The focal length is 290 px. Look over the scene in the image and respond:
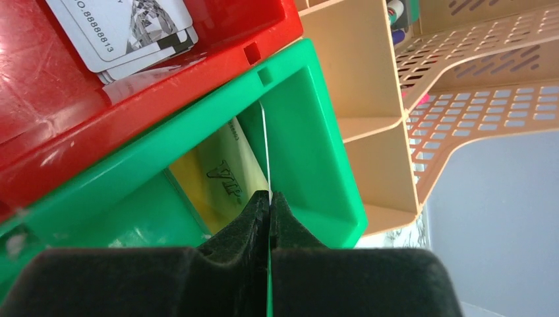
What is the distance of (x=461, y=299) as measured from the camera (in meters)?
0.557

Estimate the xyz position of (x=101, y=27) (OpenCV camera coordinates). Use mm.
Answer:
(-81, -60, 128)

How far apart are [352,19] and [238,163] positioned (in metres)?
0.112

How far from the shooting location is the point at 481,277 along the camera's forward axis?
0.507m

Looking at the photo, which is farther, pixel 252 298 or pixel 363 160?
pixel 363 160

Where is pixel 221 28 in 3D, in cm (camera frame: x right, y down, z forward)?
(-3.1, -6.8, 14.6)

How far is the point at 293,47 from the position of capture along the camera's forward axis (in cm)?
12.4

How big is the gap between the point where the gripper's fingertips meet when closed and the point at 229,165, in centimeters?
4.7

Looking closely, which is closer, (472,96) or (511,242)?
(472,96)

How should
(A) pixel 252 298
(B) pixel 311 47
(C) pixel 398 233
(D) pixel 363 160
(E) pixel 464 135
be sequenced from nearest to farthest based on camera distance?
(A) pixel 252 298, (B) pixel 311 47, (D) pixel 363 160, (E) pixel 464 135, (C) pixel 398 233

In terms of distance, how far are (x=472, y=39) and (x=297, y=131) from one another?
26.0 cm

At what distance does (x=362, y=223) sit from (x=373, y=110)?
76 millimetres

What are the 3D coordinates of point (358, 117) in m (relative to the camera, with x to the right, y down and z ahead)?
(0.055, -0.030, 0.202)

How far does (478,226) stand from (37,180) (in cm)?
56.6

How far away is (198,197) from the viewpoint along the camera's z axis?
0.175 metres

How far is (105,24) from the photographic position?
0.423 feet

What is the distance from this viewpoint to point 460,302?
55.9 centimetres

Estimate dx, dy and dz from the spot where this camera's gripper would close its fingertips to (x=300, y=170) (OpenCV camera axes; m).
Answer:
(0.017, -0.012, 0.031)

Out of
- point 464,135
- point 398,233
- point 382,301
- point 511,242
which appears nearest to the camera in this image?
point 382,301

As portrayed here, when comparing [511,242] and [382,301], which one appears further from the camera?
[511,242]

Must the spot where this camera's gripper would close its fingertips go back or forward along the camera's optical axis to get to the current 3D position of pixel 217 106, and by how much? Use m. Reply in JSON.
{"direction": "back", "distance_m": 0.049}

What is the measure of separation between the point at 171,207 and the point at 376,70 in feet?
0.490

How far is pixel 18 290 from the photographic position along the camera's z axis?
0.102ft

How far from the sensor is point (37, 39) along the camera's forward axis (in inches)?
4.81

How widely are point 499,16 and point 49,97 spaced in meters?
0.424

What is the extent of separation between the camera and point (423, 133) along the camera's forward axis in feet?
1.055

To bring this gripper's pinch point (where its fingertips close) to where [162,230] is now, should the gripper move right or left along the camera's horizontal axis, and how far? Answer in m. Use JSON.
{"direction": "left", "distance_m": 0.063}
